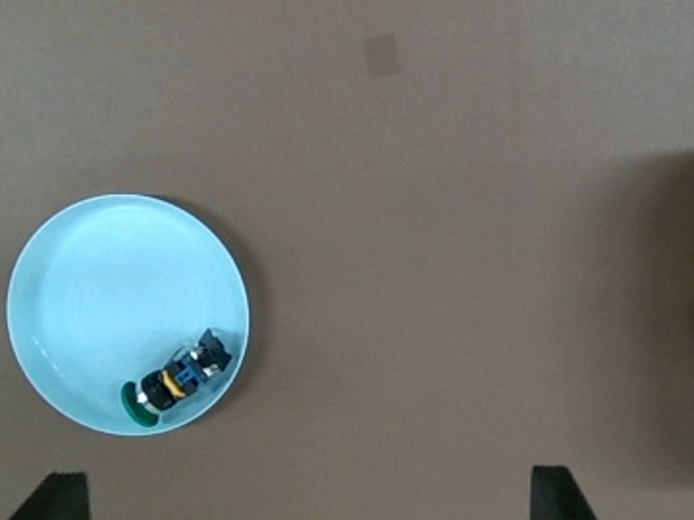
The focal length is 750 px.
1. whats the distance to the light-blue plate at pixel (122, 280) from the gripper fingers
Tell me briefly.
44.4 centimeters in a straight line.
